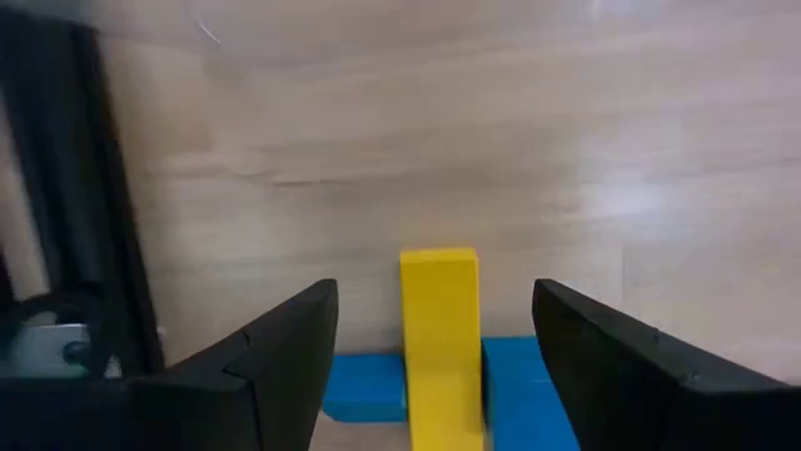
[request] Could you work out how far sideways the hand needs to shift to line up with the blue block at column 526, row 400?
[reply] right by 0.025 m
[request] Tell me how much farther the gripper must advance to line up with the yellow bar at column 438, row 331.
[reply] 0.013 m
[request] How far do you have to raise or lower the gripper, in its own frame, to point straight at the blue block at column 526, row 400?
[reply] down by 0.031 m
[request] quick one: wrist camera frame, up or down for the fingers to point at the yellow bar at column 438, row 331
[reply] down
